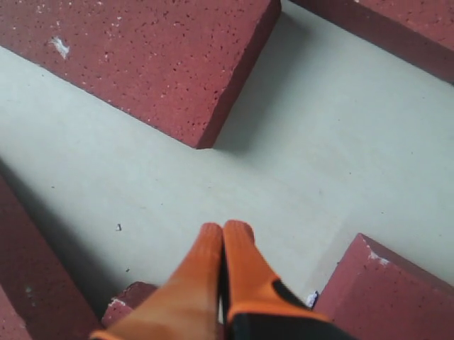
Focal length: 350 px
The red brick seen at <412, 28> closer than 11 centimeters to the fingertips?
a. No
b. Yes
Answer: a
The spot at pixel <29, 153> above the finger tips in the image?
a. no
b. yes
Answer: b
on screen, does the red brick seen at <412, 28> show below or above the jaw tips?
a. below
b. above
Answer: b
